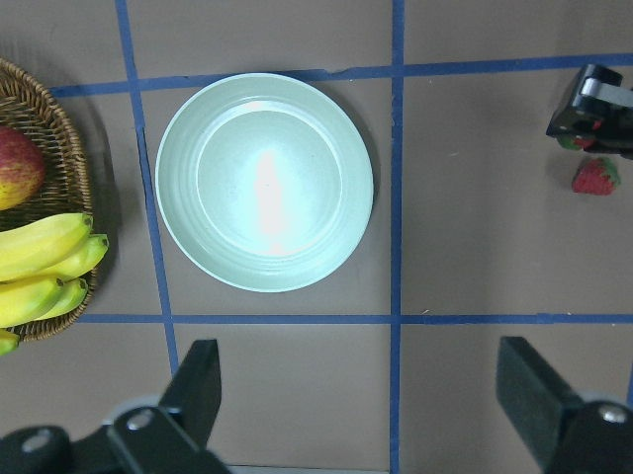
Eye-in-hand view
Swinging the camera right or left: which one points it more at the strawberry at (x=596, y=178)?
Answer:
Right.
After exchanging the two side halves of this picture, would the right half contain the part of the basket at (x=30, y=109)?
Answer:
Yes.
